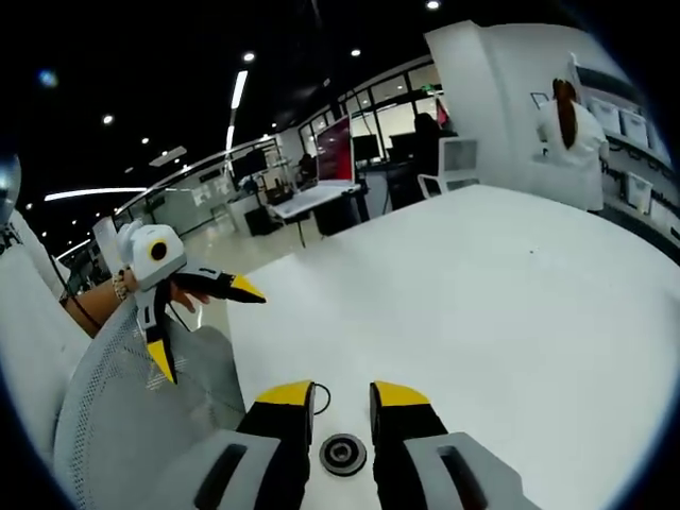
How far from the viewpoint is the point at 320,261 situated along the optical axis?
0.52 metres

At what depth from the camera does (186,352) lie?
239mm

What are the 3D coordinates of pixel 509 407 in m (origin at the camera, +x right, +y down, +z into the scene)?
(0.172, 0.141, 0.151)

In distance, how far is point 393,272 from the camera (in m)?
0.42

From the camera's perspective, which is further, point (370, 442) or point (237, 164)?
point (237, 164)

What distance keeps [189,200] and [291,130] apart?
284.0 centimetres

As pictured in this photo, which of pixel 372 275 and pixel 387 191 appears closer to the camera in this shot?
pixel 372 275

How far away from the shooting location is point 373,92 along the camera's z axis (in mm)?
2984

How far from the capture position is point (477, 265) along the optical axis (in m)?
0.37

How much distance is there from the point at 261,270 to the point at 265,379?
34.6 centimetres

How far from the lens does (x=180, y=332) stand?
252 millimetres

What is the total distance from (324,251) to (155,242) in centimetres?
41.4

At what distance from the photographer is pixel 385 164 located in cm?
206.9

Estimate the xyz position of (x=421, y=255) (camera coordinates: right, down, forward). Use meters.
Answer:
(0.165, -0.032, 0.448)

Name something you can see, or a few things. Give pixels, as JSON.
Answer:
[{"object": "rubber ring", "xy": [320, 400]}]

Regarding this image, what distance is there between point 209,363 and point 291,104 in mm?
4276

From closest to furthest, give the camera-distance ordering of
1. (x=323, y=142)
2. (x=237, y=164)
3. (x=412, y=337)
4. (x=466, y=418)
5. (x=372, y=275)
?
(x=466, y=418)
(x=412, y=337)
(x=372, y=275)
(x=323, y=142)
(x=237, y=164)

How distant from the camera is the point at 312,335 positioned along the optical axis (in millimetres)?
321
